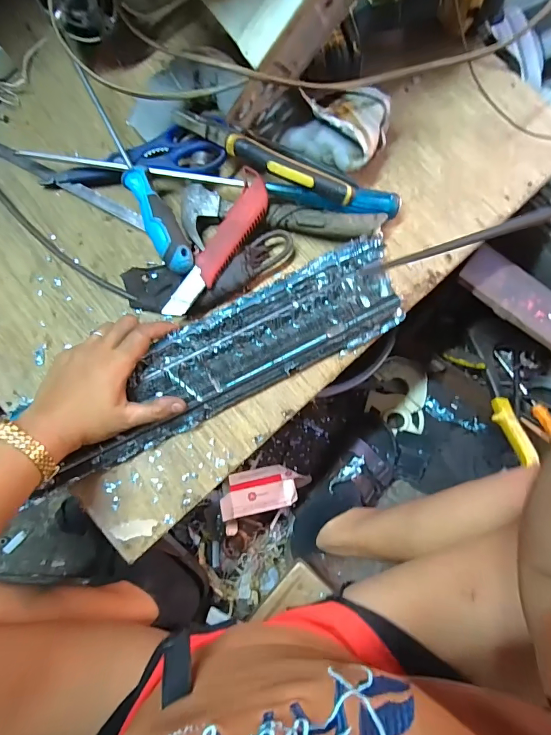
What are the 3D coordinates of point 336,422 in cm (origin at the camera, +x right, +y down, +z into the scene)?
(11.2, 10.0, 71.6)

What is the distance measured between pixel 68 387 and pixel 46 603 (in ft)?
0.990

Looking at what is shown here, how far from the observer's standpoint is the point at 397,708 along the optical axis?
215mm

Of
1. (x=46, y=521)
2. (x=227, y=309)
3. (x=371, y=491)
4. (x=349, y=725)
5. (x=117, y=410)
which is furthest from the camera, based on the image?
(x=46, y=521)

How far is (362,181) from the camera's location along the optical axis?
1.382 feet

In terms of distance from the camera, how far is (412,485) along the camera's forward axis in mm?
700

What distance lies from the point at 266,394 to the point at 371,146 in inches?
10.20

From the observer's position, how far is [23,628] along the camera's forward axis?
0.352 metres

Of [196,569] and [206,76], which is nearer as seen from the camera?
[206,76]

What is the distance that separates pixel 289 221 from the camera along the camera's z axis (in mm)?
395

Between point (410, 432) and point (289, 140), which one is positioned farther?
point (410, 432)

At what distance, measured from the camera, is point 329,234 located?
39.5 cm

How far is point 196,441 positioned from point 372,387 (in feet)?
1.254

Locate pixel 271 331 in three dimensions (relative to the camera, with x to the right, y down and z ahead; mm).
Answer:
(-4, -35, 380)

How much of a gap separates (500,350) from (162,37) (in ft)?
2.128

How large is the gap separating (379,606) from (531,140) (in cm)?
52.2

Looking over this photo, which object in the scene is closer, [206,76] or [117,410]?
[117,410]

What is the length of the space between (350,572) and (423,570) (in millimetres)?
313

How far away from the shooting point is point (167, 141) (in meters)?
0.415

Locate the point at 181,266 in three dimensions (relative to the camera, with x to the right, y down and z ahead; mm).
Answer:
(-90, -96, 375)

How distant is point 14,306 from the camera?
0.418 metres

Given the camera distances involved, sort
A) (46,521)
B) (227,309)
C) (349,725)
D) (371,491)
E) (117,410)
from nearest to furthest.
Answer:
(349,725), (117,410), (227,309), (371,491), (46,521)

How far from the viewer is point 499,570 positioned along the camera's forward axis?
14.46 inches
